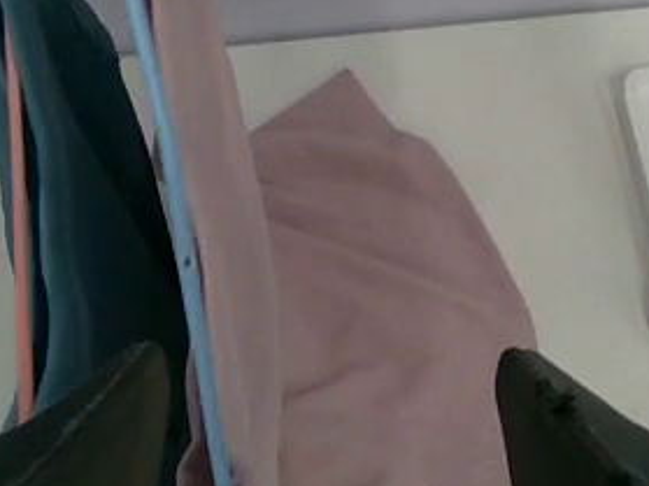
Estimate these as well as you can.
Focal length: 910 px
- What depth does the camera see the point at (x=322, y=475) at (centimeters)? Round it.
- From the lens, the point at (x=322, y=475) is about 54 centimeters away.
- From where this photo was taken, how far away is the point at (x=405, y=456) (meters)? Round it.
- The z-distance from the camera to the point at (x=405, y=456) is 0.55 meters.
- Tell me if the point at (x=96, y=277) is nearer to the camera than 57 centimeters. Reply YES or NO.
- YES
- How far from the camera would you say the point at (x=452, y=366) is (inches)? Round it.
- Along the camera's viewing axis, the point at (x=452, y=366) is 23 inches out.
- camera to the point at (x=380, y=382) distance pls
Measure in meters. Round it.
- The depth of the point at (x=380, y=382) is 0.58 meters.
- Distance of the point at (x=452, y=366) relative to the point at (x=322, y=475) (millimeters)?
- Straight-line distance, the point at (x=322, y=475) to the point at (x=452, y=366): 110 millimeters.
